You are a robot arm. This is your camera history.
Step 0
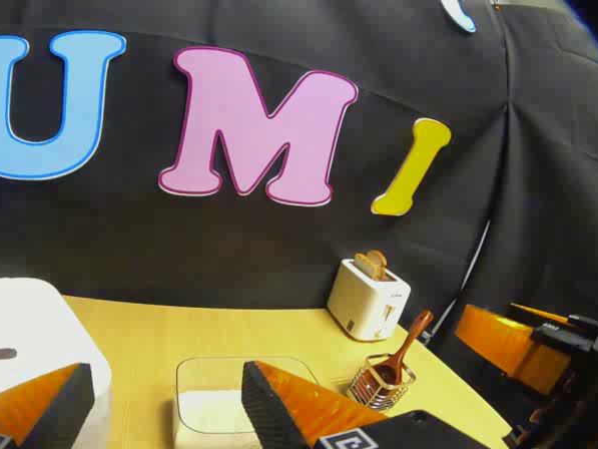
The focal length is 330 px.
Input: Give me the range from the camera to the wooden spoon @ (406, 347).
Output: 51.2 centimetres.
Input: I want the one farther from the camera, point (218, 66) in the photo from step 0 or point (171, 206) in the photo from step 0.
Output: Point (171, 206) in the photo from step 0.
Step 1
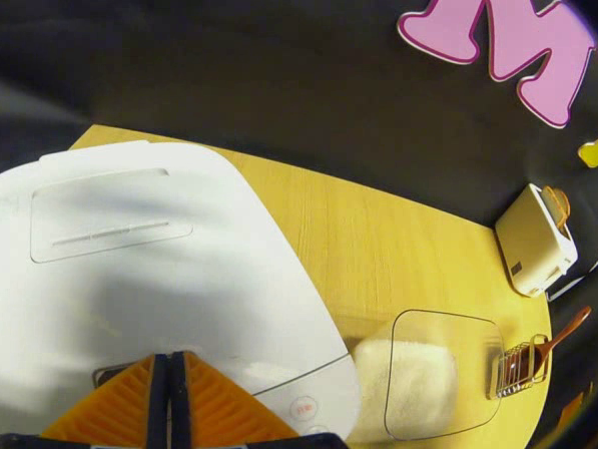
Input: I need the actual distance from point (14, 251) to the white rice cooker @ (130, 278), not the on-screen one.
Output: 9.1 centimetres.
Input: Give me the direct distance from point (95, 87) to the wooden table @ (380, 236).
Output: 55.4 centimetres.
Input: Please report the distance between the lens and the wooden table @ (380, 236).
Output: 57.2 centimetres.
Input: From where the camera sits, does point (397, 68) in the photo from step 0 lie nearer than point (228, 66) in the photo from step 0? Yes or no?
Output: No.
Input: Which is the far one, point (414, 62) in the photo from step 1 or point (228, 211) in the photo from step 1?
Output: Point (414, 62) in the photo from step 1.
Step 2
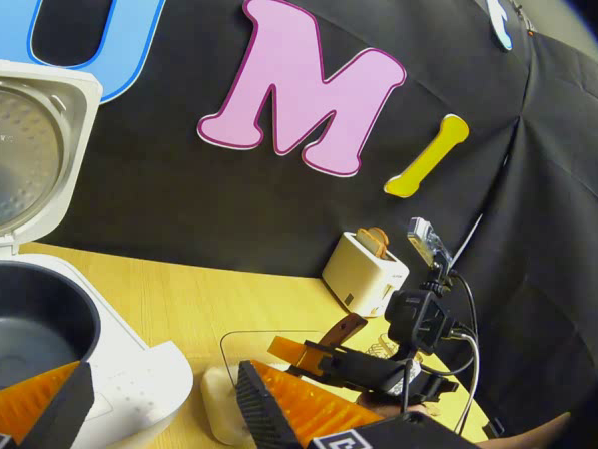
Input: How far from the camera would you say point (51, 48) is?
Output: 28.2 centimetres.
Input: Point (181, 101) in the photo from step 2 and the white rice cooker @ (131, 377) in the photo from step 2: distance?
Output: 43.2 centimetres.
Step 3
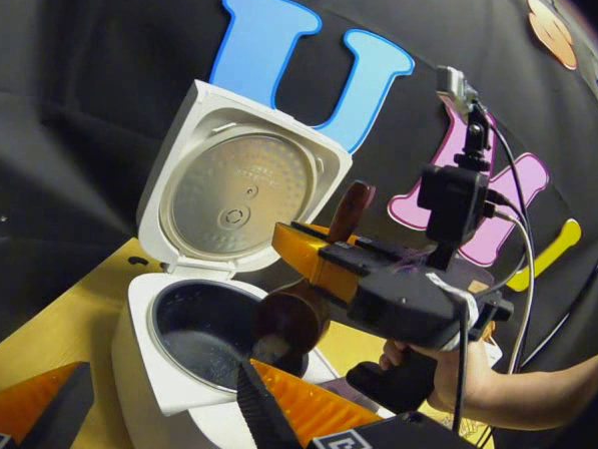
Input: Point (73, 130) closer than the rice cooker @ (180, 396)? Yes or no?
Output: No.
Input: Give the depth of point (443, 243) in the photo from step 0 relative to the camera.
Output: 91.1 centimetres.
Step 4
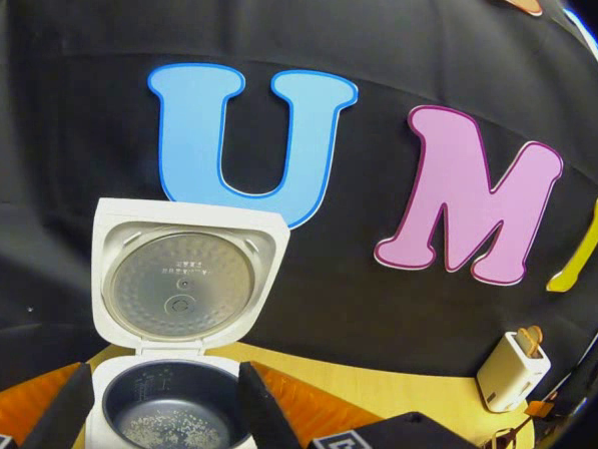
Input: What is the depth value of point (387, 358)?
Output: 67.5 centimetres.
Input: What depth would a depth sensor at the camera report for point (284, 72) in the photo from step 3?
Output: 47.7 centimetres.
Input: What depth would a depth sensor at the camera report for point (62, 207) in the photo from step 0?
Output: 47.3 centimetres.
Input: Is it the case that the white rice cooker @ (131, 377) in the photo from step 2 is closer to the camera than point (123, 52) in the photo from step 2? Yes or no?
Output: Yes.
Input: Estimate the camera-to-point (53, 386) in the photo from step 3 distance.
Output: 8.5 centimetres.
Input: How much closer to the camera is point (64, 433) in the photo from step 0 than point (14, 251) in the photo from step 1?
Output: 8.1 centimetres.
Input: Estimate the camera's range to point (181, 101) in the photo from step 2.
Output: 43.7 centimetres.
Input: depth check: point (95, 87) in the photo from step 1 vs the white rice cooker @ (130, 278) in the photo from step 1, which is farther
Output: Point (95, 87) in the photo from step 1.
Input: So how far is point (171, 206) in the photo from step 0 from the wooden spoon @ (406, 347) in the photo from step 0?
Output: 52.4 centimetres.
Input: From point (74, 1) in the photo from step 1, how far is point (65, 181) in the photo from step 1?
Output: 28.0 centimetres.
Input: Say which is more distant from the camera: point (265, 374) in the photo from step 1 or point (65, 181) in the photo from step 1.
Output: Point (65, 181) in the photo from step 1.
